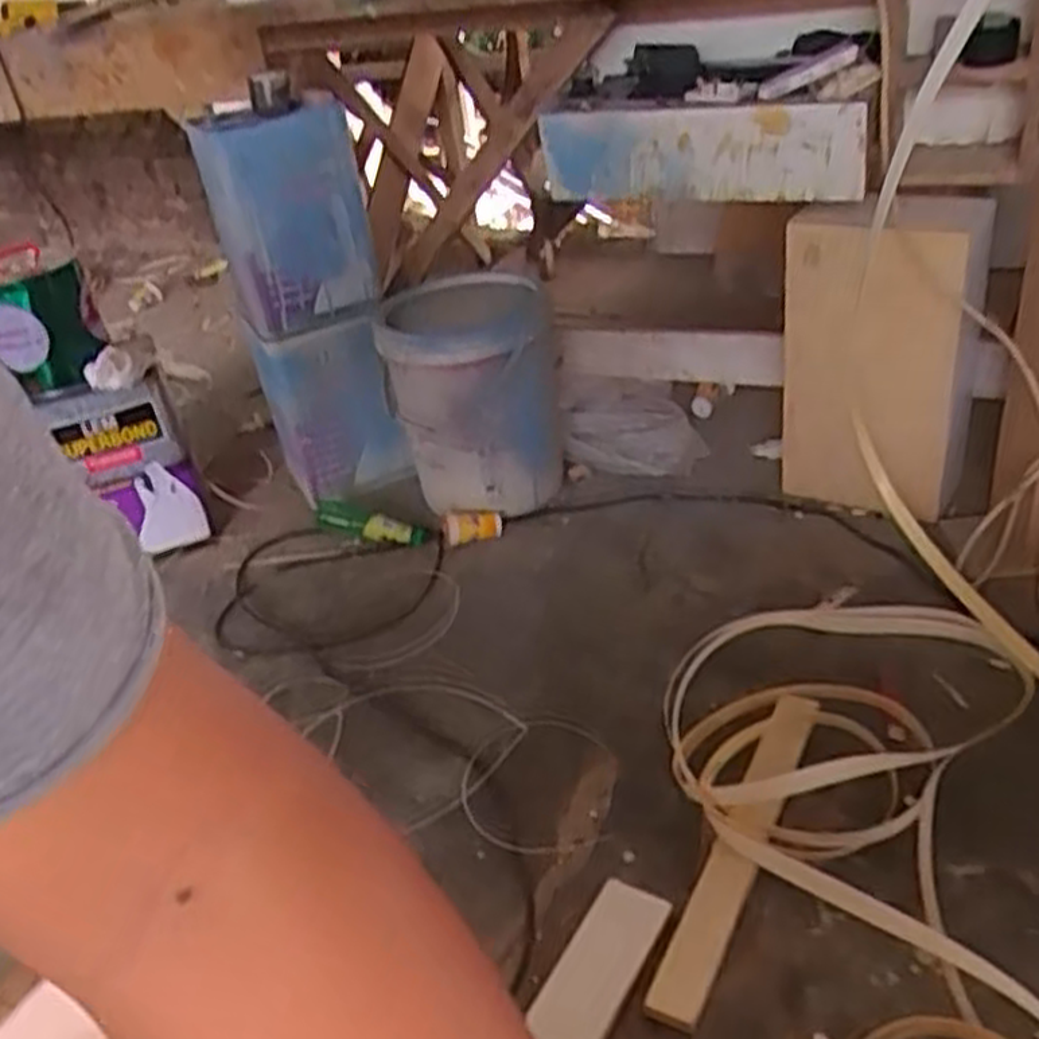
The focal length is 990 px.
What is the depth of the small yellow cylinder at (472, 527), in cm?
177.6
